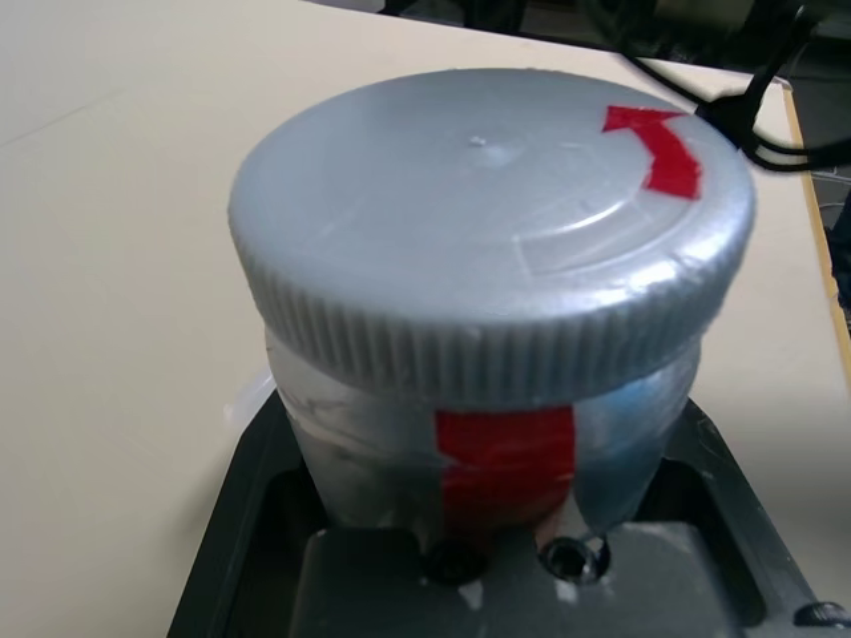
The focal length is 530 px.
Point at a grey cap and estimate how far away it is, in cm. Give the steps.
Position in the image: (495, 238)
Endpoints: (234, 238), (746, 238)
Size in pixels = 746 - 234 = 512 px
True size ≈ 5.7 cm
Distance from the camera = focal length · true size / size in pixels = 530 · 5.7 / 512 = 5.9 cm
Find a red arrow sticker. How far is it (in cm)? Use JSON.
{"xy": [674, 169], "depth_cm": 6.3}
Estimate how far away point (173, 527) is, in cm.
19.5
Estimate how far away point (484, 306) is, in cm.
5.0
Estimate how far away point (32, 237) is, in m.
0.306
